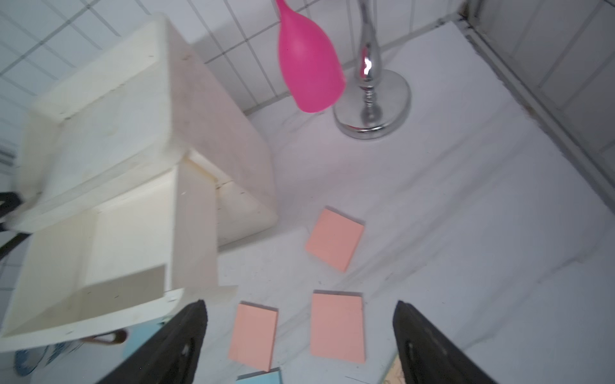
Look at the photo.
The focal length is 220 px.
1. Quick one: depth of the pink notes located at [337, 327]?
31.4 cm
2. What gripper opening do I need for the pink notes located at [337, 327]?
7.9 cm
